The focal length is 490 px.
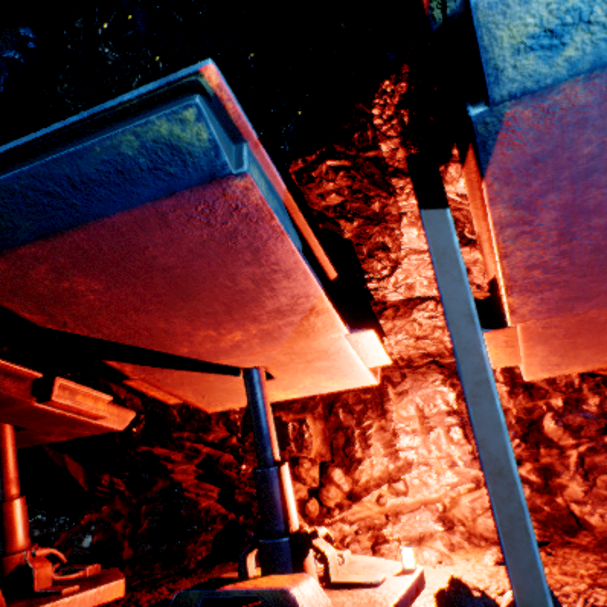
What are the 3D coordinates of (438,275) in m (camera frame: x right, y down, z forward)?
(0.51, -0.11, 1.88)

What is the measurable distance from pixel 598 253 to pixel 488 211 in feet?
2.10

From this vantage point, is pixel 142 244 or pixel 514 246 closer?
pixel 514 246

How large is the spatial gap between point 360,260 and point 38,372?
2936 mm

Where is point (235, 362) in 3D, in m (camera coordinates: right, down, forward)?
(-0.49, 0.42, 3.44)

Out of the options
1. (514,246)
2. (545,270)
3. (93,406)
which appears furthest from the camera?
(93,406)

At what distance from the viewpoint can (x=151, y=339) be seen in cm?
307

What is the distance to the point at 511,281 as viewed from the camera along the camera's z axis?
2308mm

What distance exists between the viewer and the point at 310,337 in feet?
10.4

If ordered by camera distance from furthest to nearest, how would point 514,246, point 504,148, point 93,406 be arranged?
point 93,406, point 514,246, point 504,148

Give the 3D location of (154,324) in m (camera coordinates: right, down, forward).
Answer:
(-0.90, 0.12, 2.91)

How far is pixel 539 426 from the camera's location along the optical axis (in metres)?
4.91

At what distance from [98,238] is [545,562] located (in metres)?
3.78

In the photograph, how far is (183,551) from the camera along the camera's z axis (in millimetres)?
5933

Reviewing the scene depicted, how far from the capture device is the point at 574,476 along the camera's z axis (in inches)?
188

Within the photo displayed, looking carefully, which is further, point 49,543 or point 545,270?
point 49,543

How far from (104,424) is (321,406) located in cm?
234

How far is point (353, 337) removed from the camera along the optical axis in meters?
3.25

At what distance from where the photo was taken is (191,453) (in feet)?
20.8

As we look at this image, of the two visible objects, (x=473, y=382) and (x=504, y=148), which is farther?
(x=473, y=382)

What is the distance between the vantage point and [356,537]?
495cm

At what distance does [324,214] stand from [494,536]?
3.76 meters

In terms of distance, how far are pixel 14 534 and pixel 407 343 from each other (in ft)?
13.7
